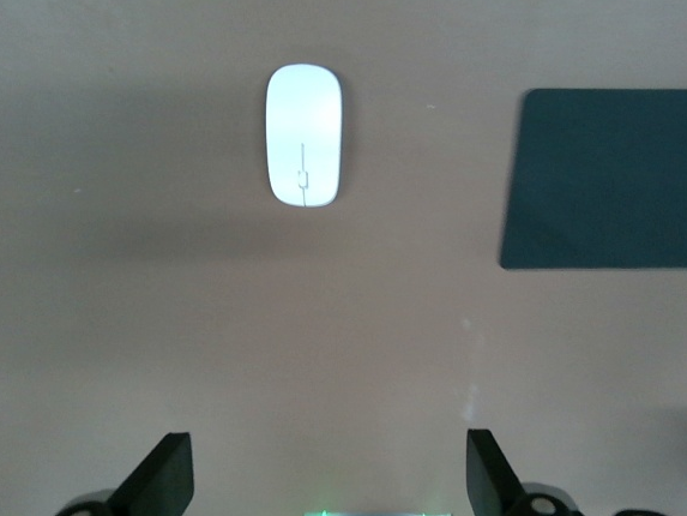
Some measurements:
Please tell me whether the spot at pixel x=518, y=331 or the spot at pixel x=655, y=184 is farther from the camera.
the spot at pixel x=518, y=331
Please tell me whether the square black mat near x=620, y=177 or the spot at pixel x=11, y=437 is farther from the camera.
the spot at pixel x=11, y=437
Please tell me whether the spot at pixel x=295, y=448 or the spot at pixel x=8, y=4 is farther from the camera.
the spot at pixel x=295, y=448
